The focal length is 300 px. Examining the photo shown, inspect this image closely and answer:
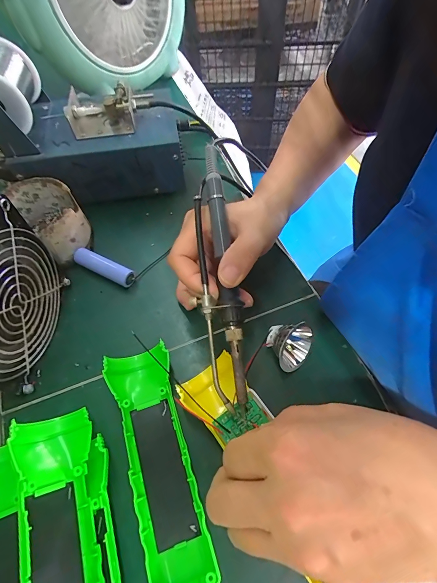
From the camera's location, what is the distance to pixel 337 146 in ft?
1.072

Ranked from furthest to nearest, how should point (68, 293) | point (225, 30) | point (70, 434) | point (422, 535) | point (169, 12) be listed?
1. point (225, 30)
2. point (169, 12)
3. point (68, 293)
4. point (70, 434)
5. point (422, 535)

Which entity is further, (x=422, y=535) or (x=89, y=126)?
(x=89, y=126)

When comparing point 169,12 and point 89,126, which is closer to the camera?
point 89,126

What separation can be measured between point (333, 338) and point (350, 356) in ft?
0.069

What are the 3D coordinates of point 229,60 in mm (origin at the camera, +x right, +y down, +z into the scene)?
(41, -833, 1099)

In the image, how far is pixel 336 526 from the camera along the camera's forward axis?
5.12 inches

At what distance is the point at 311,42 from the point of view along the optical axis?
105.4 cm

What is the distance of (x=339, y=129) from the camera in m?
0.321

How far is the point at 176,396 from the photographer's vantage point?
0.762ft

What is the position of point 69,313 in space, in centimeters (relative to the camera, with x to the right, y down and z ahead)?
(-14.5, 2.2, 29.5)

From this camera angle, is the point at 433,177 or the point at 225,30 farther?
the point at 225,30

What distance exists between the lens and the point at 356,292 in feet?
0.701

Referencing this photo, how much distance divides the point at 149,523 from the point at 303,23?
4.471ft

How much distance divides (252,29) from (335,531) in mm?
1336

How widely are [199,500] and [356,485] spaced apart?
0.384ft

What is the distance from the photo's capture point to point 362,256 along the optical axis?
19.7 centimetres

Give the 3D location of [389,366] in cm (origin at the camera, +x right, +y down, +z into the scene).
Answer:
(11.9, 5.2, 21.1)

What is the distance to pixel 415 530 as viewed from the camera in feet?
0.408

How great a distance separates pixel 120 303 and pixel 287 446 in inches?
8.45

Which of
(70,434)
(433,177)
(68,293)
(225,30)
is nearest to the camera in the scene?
(433,177)

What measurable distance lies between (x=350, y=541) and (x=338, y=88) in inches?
14.94

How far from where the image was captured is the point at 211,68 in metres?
1.129
